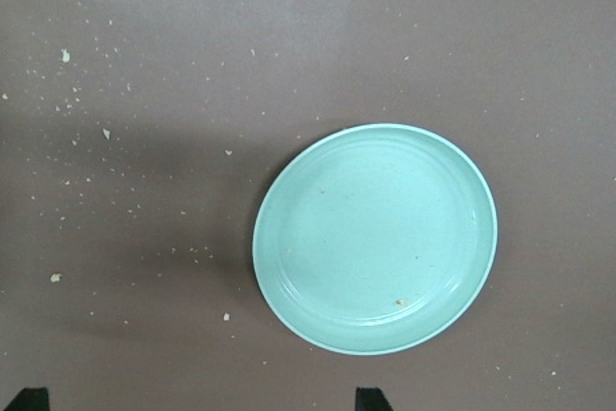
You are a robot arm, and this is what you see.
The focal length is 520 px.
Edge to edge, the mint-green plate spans 0.200 metres.
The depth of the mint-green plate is 0.435 metres.
